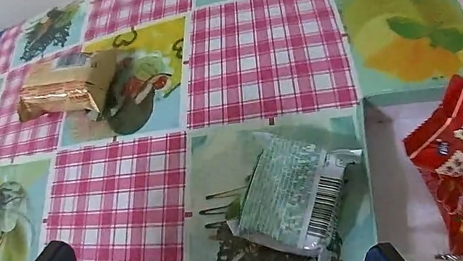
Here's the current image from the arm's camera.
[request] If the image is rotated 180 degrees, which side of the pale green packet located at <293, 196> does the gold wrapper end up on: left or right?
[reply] Right.
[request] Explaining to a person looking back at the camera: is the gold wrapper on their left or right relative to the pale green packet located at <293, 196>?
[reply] Right.
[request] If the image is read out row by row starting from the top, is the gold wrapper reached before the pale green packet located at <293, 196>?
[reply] Yes.
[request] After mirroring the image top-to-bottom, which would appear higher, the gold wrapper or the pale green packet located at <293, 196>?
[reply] The pale green packet.
